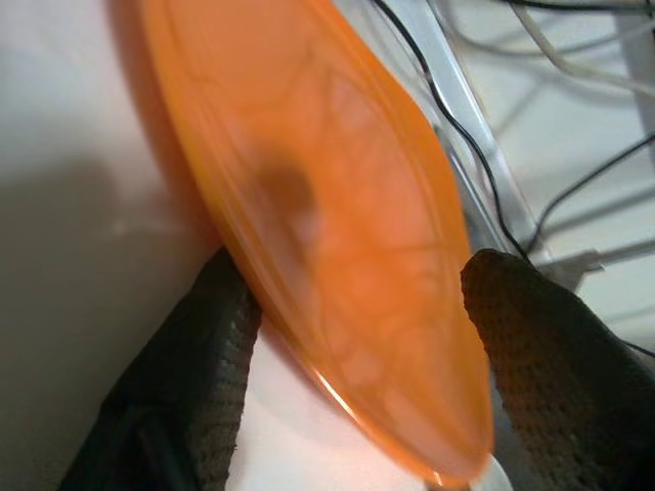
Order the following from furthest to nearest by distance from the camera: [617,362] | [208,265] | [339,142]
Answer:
[339,142] > [208,265] > [617,362]

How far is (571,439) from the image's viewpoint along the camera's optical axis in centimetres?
6.1

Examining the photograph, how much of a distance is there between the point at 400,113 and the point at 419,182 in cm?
4.1

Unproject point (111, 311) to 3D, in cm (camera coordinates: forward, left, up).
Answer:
(7.7, 4.1, -1.2)

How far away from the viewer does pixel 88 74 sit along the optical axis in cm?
8.7

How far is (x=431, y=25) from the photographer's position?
39.6cm

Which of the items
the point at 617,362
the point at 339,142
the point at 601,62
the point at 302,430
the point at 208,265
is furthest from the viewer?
the point at 601,62

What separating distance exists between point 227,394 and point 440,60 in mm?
422

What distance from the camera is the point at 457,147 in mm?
415

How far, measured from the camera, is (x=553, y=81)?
0.413 metres

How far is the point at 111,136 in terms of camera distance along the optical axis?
0.286 ft

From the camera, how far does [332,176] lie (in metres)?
0.160

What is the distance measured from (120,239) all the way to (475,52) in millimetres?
429

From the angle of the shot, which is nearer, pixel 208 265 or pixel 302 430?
pixel 208 265

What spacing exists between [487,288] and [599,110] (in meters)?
0.436

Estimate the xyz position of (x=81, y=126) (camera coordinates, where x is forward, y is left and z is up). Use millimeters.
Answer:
(83, 50, 24)

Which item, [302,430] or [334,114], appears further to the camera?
[334,114]

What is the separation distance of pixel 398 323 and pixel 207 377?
4.42 inches

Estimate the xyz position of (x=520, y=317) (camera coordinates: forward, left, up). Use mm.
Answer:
(76, -35, -13)

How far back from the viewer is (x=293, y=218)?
13.1cm

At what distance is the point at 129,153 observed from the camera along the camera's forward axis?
0.089 metres

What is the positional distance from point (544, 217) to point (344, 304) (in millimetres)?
465
